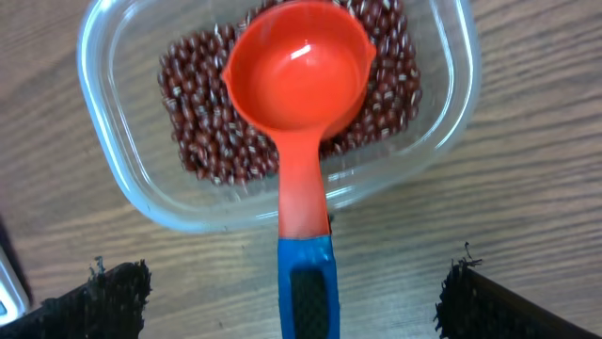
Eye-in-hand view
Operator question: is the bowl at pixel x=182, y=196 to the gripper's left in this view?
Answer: yes
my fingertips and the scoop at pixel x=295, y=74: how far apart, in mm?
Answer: 98 mm
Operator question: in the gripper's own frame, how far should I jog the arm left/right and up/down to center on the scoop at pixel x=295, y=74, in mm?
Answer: 2 mm left / 50 mm up
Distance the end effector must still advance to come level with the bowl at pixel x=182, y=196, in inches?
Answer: 4.5 in
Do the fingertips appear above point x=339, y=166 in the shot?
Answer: no
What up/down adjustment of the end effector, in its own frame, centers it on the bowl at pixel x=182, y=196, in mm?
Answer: 36 mm down
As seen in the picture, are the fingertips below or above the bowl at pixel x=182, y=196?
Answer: below
